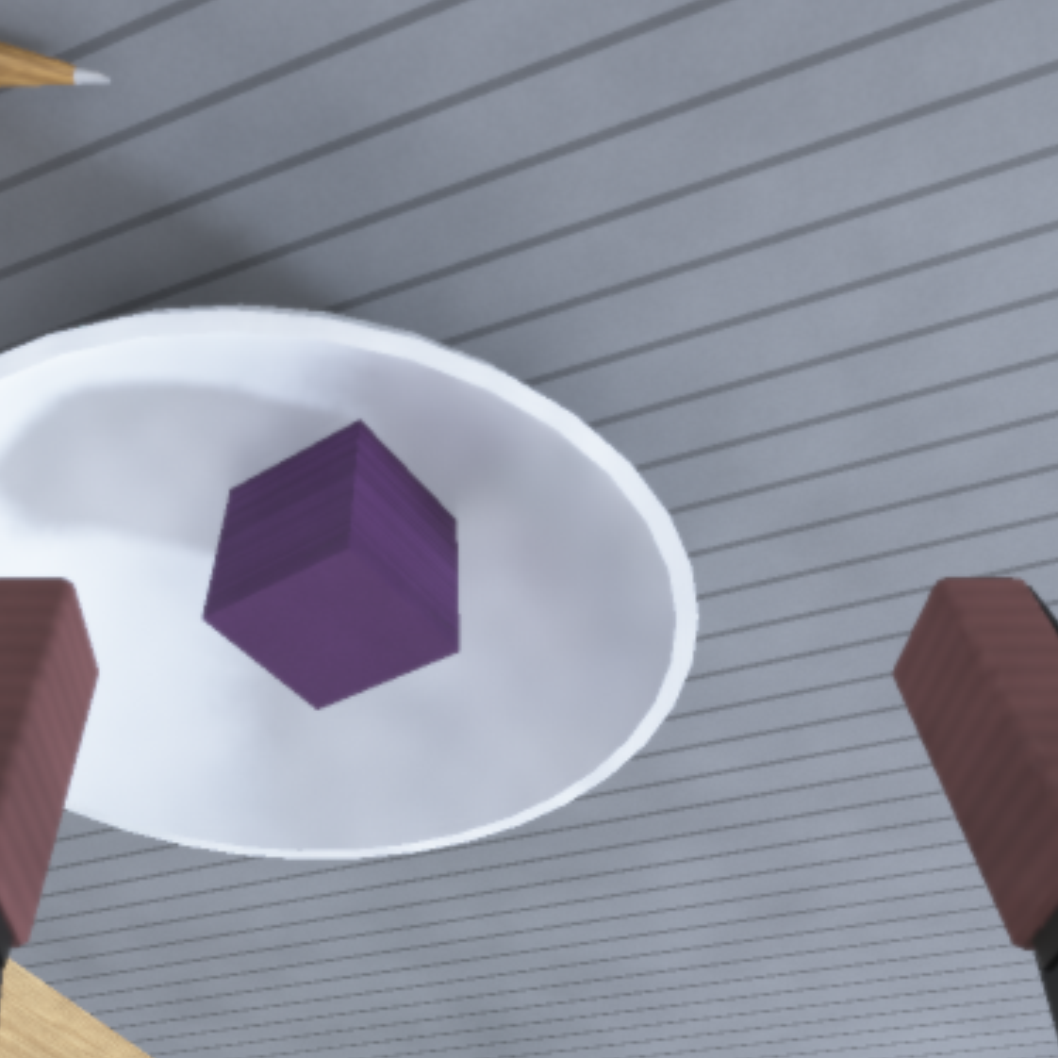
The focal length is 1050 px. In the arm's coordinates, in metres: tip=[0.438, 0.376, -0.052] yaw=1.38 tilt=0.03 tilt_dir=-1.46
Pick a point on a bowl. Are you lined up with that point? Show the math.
Bowl: pixel (140, 547)
Where the gripper would land: (484, 385)
Offset right in the picture ≈ -0.055 m
Offset up in the picture ≈ -0.051 m
Picture right, in the arm's axes = (cos(yaw), sin(yaw)) = (cos(1.38), sin(1.38)) = (0.190, 0.982)
Picture up, in the arm's axes = (-sin(yaw), cos(yaw)) = (-0.982, 0.190)
Move = offset right × picture right + offset up × picture up = -0.055 × (0.190, 0.982) + (-0.051) × (-0.982, 0.190) = (0.040, -0.064) m
Target = tip + move = (0.438, 0.376) + (0.040, -0.064) = (0.478, 0.312) m
Length of the move = √(0.040² + (-0.064)²) = 0.075 m
Lined up (within 0.02 m)? 0.075 ≥ 0.02, so no
